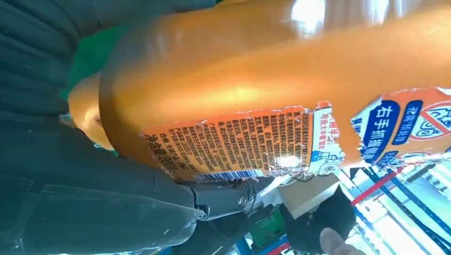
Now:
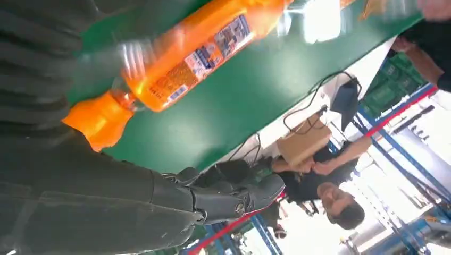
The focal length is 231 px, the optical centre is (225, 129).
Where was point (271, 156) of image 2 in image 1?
[271, 205]
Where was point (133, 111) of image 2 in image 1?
hidden
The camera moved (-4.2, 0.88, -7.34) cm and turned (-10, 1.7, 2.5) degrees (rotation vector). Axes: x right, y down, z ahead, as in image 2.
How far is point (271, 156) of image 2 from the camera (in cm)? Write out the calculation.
Same point in image 1: (271, 205)
Lens distortion: small
With the camera's turn undone = (271, 205) rotated by (10, -1.7, -2.5) degrees = (264, 160)
Disparity in x = 264 - 271 = -7 px, too small to triangulate
Depth ≈ 116.1 cm
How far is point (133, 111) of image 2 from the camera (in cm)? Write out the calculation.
Same point in image 1: hidden, so can't triangulate
Depth ≈ 33.9 cm
